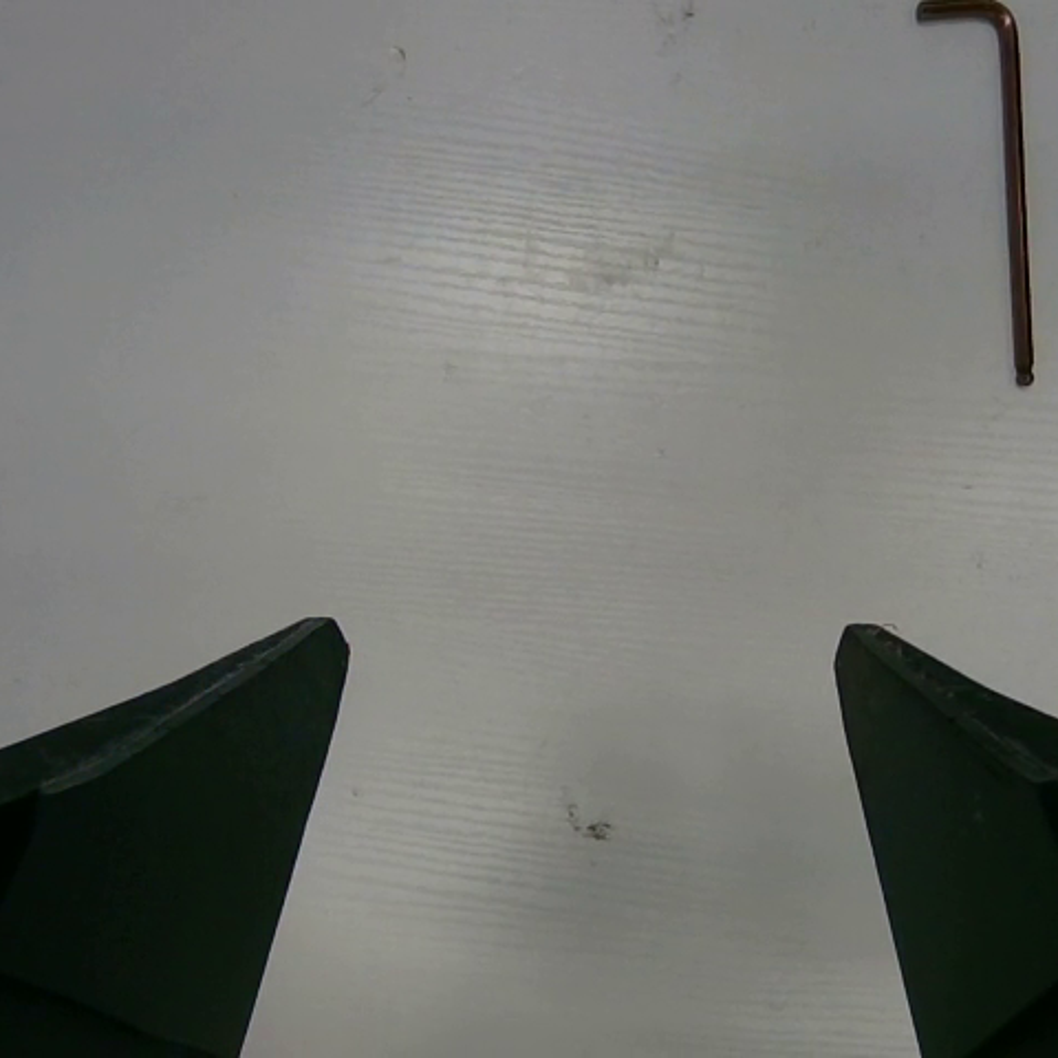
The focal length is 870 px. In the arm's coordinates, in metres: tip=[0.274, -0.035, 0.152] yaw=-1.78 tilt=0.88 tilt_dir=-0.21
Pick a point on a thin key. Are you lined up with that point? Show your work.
Thin key: pixel (1012, 177)
Spot straight below the gripper: (605, 591)
Error right in the picture: about 0.133 m
Error up in the picture: about 0.136 m
Picture right, in the arm's axes = (cos(yaw), sin(yaw)) = (cos(-1.78), sin(-1.78)) = (-0.208, -0.978)
Picture up, in the arm's axes = (-sin(yaw), cos(yaw)) = (0.978, -0.208)
Move = error right * picture right + error up * picture up = 0.133 * (-0.208, -0.978) + 0.136 * (0.978, -0.208) = (0.105, -0.158) m
Goal = tip + move = (0.274, -0.035) + (0.105, -0.158) = (0.379, -0.193) m
Length of the move = sqrt(0.105^2 + (-0.158)^2) = 0.190 m
Lined up (within 0.02 m)? 0.190 >= 0.02, so no
